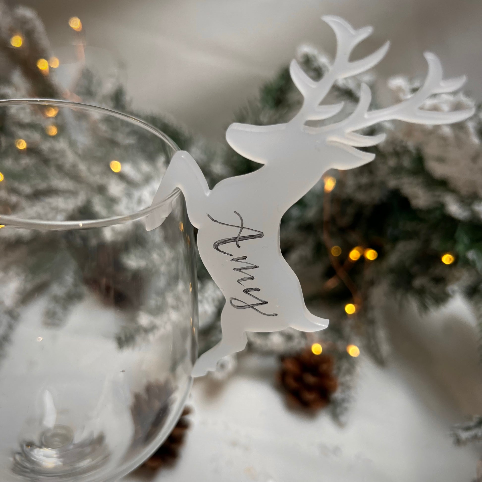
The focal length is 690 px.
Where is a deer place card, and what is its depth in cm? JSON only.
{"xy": [278, 189], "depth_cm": 14.9}
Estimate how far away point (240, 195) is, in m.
0.151
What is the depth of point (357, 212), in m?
0.288
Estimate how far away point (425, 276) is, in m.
0.268
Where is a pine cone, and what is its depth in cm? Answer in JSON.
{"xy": [170, 444], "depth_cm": 22.7}
